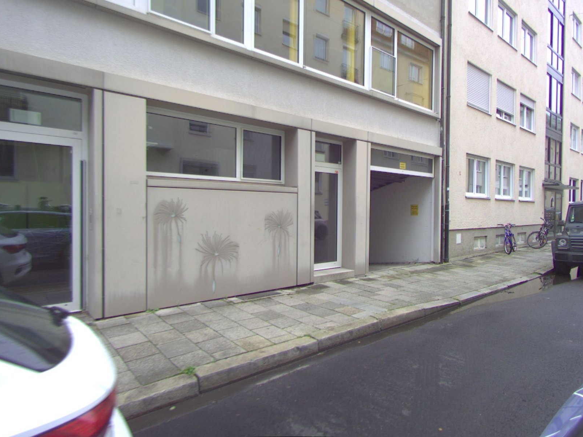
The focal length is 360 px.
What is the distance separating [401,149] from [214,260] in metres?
5.60

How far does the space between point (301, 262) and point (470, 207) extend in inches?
279

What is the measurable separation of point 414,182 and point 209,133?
5.98m

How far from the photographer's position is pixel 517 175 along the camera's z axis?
13.7 metres

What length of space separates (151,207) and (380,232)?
26.7ft

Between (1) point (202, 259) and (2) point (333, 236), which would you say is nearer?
(1) point (202, 259)

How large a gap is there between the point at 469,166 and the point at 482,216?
5.73ft

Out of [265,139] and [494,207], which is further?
[494,207]

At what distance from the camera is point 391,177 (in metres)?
9.90

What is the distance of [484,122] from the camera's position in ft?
38.5

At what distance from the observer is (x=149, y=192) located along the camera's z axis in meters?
4.96

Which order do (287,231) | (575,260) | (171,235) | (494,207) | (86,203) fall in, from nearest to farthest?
(86,203), (171,235), (287,231), (575,260), (494,207)

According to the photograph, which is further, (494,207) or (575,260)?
(494,207)

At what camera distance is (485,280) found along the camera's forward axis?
7.94 meters

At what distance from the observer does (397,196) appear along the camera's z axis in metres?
11.0

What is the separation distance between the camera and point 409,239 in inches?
423

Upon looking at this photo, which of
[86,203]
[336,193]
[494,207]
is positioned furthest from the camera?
[494,207]

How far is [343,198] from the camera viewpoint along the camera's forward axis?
8022 millimetres

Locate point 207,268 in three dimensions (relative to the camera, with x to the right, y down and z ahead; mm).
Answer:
(-1279, 723, 5509)

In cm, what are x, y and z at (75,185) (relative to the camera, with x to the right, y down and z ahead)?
(-283, -42, 476)

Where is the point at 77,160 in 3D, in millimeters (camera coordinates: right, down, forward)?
(-2833, -747, 4819)

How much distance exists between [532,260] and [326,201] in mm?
6959

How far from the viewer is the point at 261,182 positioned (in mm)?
6623
